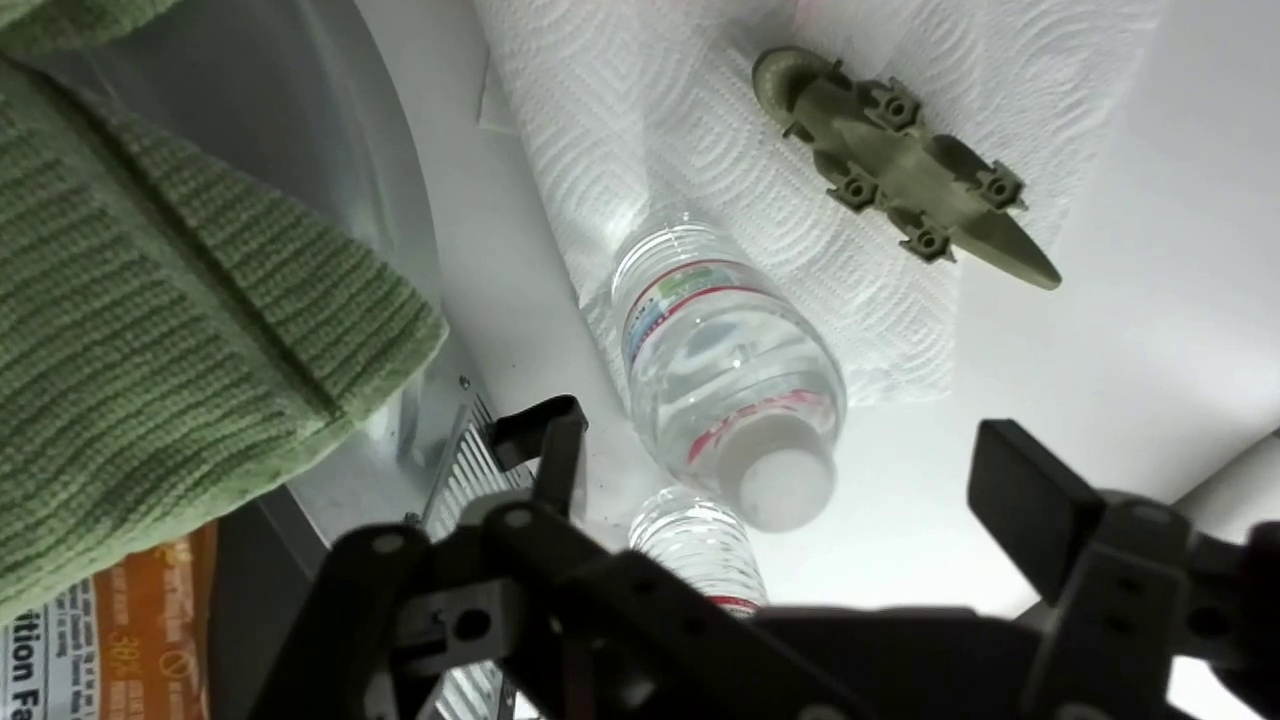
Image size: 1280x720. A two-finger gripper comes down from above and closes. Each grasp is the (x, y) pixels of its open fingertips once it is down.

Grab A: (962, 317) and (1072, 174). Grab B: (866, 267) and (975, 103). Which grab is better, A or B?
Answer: B

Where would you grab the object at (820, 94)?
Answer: [[855, 245], [963, 106]]

